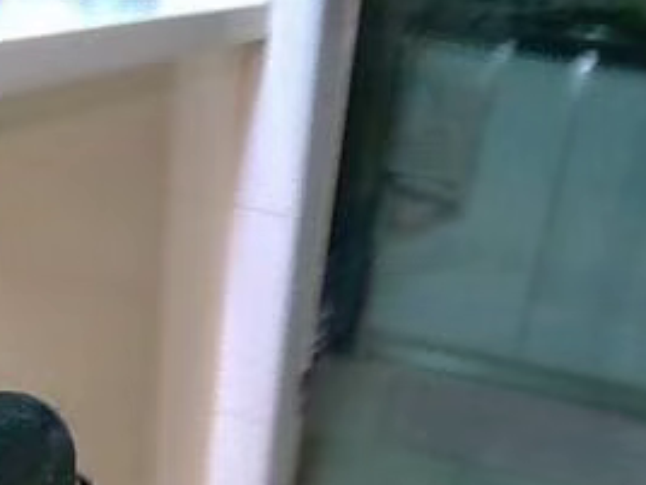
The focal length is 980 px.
What distance is the point at [343, 68] from the camera at?
Options: 717 mm | 1049 mm
1049 mm
What's the distance to the point at [136, 363] from the camera position?
Options: 409 mm | 90 mm | 192 mm | 871 mm
871 mm
What's the z-distance of the point at [186, 232] from the camera?
Options: 921 mm | 205 mm | 558 mm | 339 mm
921 mm
what is distance between the point at [343, 68] and the point at [268, 387]
Options: 1142 mm | 350 mm | 770 mm | 519 mm
350 mm
Find the depth of the point at [215, 336].
Options: 2210 mm | 496 mm | 1047 mm | 4668 mm
1047 mm
Report the point-to-point distance between the point at [302, 276] and the point at [215, 336].
Options: 118 mm | 205 mm
118 mm
what depth is the point at [268, 387] at
Options: 1594 mm | 1064 mm
1064 mm
Are the camera and the point at [295, 25] separated by more than 500 mm?
Options: No | Yes
Yes
